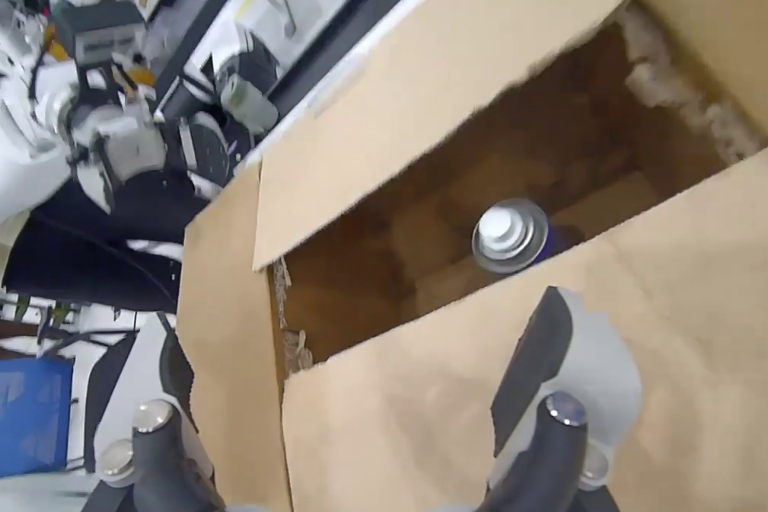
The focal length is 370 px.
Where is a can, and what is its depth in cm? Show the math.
Pixel: (512, 237)
Endpoints: (473, 254), (547, 218)
Apparent size = √((547 - 473)² + (254 - 218)²) = 82 px
Real size ≈ 5.5 cm
Depth = focal length × real size / apparent size = 370 × 5.5 / 82 = 24.8 cm
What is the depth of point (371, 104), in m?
0.217
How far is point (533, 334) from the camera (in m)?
0.090
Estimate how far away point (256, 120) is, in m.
0.961
